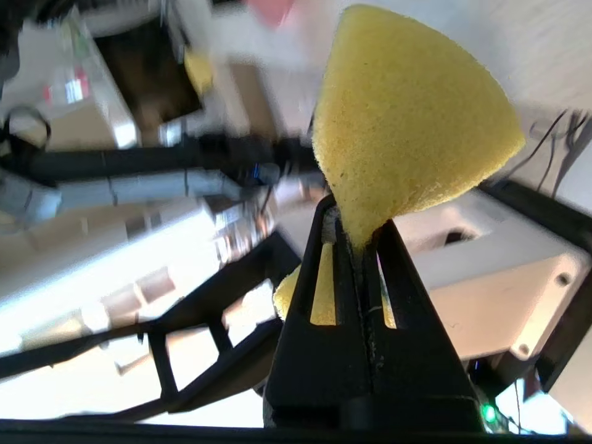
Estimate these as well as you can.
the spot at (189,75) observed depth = 56.3 inches
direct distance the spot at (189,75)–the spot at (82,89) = 15.1 inches
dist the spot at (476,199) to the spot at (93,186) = 18.2 inches
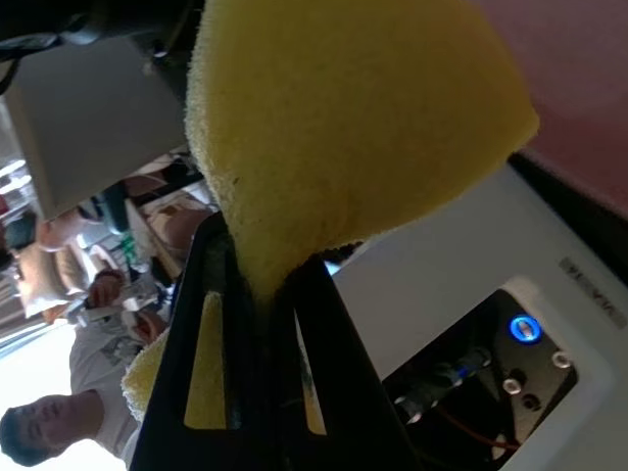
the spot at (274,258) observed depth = 4.3 inches
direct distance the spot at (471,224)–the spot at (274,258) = 9.9 inches
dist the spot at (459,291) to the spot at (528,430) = 5.8 inches
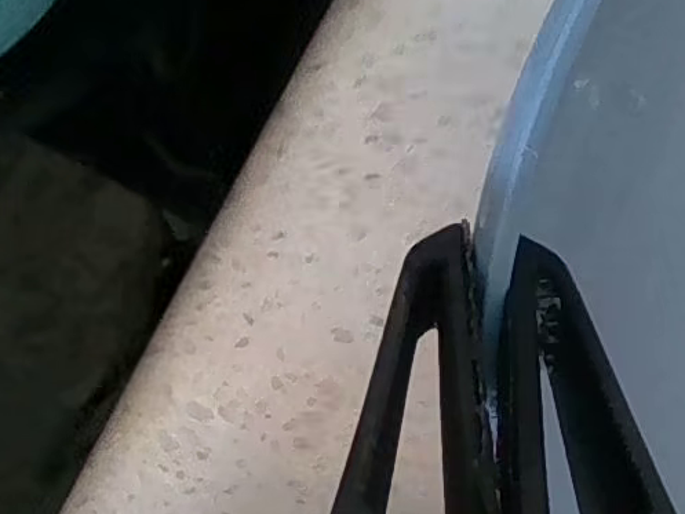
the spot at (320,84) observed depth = 8.1 inches
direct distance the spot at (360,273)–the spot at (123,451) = 2.7 inches
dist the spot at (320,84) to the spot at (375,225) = 1.4 inches
